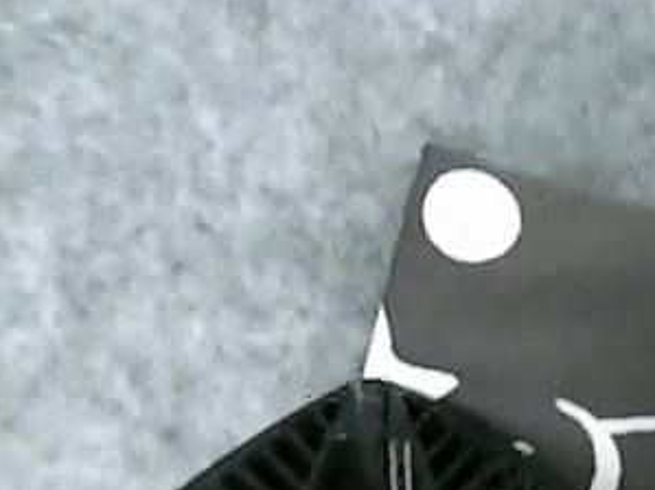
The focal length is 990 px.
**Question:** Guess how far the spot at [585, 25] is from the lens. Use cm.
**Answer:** 11.6 cm

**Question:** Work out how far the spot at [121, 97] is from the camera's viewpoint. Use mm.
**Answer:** 118 mm

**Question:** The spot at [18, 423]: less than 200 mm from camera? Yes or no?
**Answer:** yes

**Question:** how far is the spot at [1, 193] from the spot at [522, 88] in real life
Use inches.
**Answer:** 2.5 in

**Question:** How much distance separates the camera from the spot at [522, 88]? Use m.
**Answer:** 0.117 m

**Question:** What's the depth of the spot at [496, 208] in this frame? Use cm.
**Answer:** 11.7 cm

